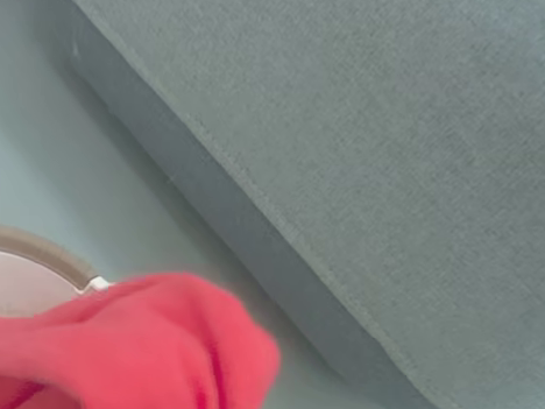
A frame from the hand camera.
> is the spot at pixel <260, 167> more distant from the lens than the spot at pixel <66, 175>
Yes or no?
No.
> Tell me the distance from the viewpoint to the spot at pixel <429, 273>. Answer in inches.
13.4 in.
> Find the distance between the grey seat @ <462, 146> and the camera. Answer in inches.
12.6 in.
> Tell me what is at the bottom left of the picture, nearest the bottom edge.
It is a soft, bright pinkish-red piece of fabric.
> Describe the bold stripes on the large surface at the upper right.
It has no stripes; it's plain grey.
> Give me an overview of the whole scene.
A large grey fabric-covered block, like a seat or cushion, fills much of the view, with its edge running diagonally. A bright pinkish-red cloth is at the lower left, beside part of a rounded object with a brownish rim. The background is a plain grey-green surface.
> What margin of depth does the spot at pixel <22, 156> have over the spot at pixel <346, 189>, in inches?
5.8 in.
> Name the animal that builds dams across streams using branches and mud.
The beaver builds dams across streams using branches and mud.
